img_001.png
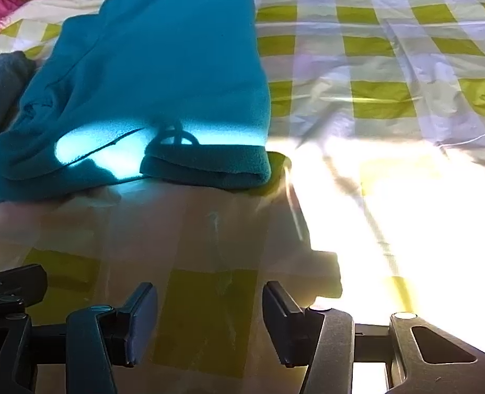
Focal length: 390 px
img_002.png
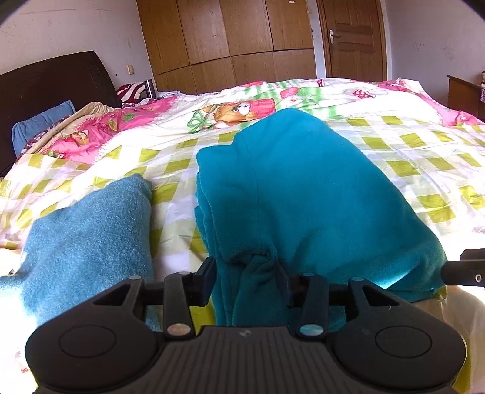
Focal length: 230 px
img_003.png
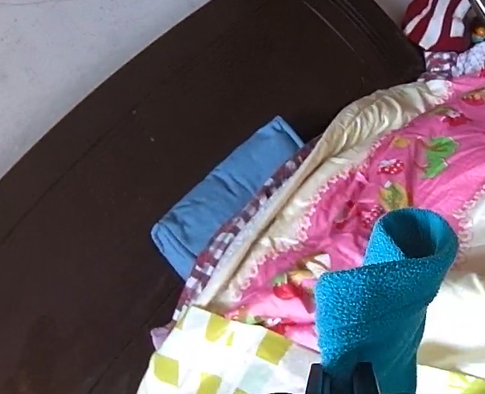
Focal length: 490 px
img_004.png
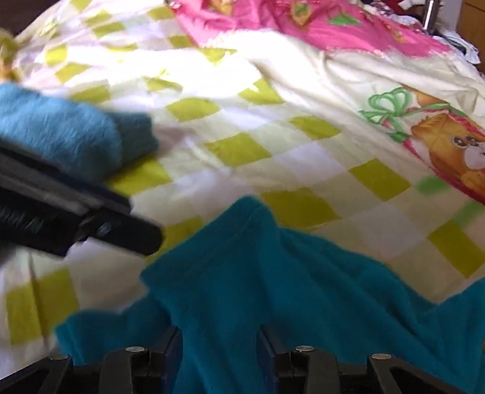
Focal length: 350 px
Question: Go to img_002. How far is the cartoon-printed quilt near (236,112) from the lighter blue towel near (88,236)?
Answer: The segment joining the cartoon-printed quilt near (236,112) and the lighter blue towel near (88,236) has a length of 53.5 centimeters.

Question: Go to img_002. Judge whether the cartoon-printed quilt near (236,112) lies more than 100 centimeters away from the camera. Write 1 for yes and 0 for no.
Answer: 0

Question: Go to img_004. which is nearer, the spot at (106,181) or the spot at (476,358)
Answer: Out of the spot at (106,181) and the spot at (476,358), closest to the camera is the spot at (476,358).

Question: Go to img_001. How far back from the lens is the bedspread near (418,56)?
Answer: The estimated depth of the bedspread near (418,56) from the camera is 35.8 centimeters.

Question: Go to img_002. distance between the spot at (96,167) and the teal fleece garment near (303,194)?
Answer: The teal fleece garment near (303,194) lies at a distance from the spot at (96,167) of about 50.6 centimeters.

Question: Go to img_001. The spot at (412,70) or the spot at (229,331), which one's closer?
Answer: The spot at (229,331) and the spot at (412,70) differ in depth, and the closer of them is the spot at (229,331).

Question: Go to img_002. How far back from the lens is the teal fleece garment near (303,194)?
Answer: The teal fleece garment near (303,194) is at a depth of 22.6 centimeters.

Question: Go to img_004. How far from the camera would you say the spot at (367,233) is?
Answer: Looking through the camera, the spot at (367,233) is about 28.2 centimeters away.

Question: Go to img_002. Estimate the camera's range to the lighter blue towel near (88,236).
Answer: The lighter blue towel near (88,236) is at a depth of 19.4 centimeters.

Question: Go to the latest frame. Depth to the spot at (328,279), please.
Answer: As far as I can tell, the spot at (328,279) is 22.1 centimeters from the camera.

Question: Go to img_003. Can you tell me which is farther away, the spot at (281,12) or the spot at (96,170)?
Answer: Ranking the spot at (281,12) and the spot at (96,170) by depth, the farther comes out as the spot at (281,12).

